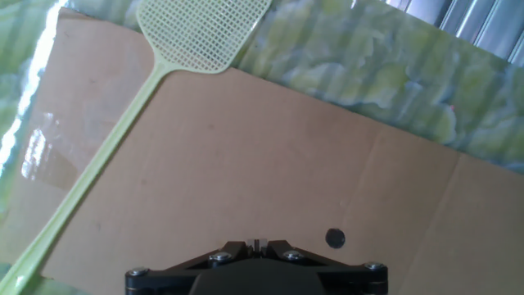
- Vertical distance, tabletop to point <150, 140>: 0 millimetres
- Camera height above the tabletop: 389 millimetres
